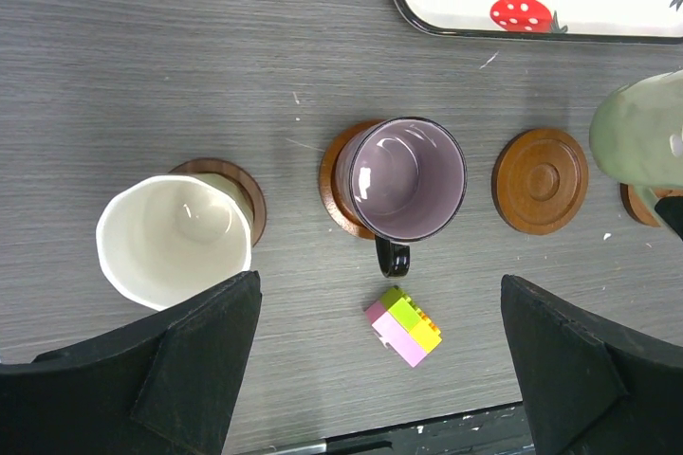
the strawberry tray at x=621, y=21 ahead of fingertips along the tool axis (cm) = 35.0
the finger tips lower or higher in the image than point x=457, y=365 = higher
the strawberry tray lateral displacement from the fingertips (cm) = right: 24.5
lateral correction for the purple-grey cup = right
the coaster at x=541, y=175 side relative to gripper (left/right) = right
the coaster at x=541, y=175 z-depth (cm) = 42.1
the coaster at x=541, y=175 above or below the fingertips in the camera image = above
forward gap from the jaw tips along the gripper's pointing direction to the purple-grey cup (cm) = 20.6
